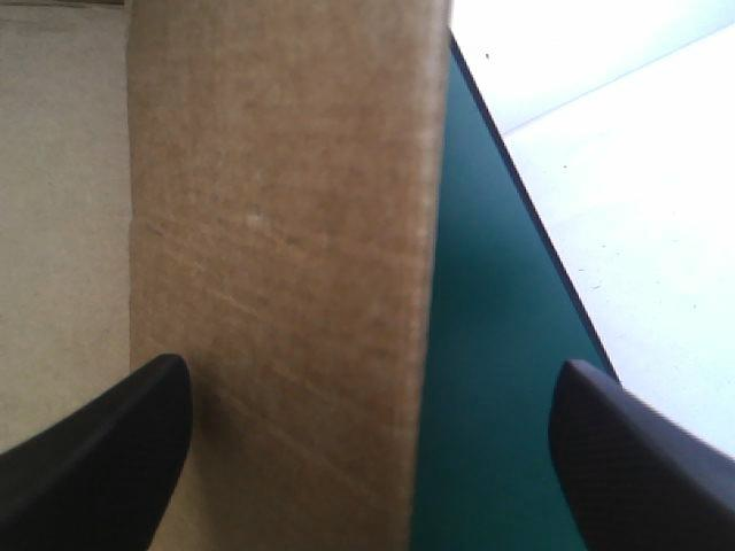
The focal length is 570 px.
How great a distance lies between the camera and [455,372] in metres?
0.20

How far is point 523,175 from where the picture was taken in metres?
0.27

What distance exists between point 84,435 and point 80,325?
124 mm

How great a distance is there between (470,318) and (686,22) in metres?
0.18

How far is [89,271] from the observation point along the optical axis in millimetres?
191

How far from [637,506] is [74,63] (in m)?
0.19

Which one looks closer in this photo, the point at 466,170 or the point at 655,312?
the point at 466,170

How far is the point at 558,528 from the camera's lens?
0.21 meters

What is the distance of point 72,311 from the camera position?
195 mm

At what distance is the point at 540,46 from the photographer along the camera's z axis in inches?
10.27

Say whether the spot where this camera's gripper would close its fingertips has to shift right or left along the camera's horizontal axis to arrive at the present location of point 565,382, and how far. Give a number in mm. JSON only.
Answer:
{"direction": "right", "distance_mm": 39}

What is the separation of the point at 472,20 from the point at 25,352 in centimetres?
22.6

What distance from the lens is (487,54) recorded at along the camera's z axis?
263 mm

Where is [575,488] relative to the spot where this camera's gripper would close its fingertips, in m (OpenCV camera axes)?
(0.039, 0.014, -0.012)

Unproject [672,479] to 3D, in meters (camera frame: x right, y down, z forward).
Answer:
(0.042, 0.032, 0.079)

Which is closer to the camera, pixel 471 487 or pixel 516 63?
pixel 471 487

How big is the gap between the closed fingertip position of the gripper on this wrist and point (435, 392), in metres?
0.08

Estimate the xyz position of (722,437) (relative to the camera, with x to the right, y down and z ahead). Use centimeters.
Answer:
(18.0, 9.5, 28.8)

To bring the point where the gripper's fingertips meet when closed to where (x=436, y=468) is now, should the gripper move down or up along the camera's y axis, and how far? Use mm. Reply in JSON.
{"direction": "down", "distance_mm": 46}

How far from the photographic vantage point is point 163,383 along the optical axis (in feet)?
0.35

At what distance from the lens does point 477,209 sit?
0.19 metres

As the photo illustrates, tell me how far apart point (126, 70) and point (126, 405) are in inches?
4.83

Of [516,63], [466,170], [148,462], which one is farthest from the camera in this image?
[516,63]

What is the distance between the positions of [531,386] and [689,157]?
0.15m

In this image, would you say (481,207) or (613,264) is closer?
(481,207)

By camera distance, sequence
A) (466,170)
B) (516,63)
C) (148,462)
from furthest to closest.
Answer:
1. (516,63)
2. (466,170)
3. (148,462)

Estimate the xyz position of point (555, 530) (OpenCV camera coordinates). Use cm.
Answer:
(6.8, 10.2, 20.7)
